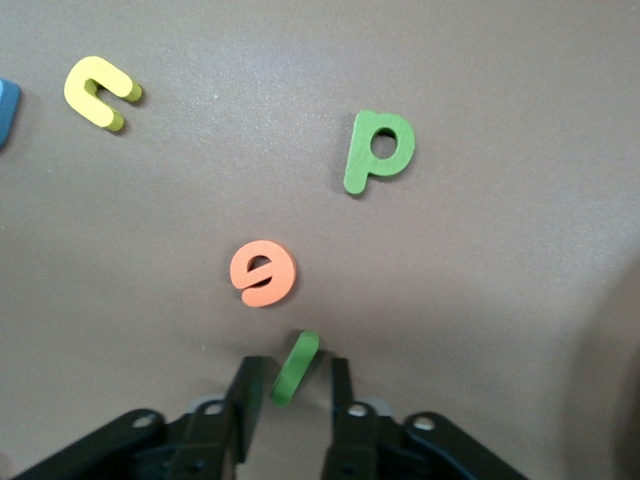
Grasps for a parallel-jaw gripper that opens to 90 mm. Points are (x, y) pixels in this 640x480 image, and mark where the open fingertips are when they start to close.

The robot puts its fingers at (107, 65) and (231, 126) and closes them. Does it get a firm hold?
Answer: No

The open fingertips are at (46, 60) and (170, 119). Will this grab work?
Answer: Yes

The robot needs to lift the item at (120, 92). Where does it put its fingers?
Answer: [[59, 61], [152, 128]]

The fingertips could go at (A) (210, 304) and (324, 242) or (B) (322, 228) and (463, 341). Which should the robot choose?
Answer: A

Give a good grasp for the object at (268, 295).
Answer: [[194, 216], [339, 320]]

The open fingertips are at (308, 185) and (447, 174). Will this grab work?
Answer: No

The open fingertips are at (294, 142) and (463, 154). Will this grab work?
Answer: Yes

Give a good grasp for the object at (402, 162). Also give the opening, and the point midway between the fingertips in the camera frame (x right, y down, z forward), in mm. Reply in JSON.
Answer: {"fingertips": [[320, 147], [436, 168]], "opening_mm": 47, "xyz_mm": [22, -33, 154]}

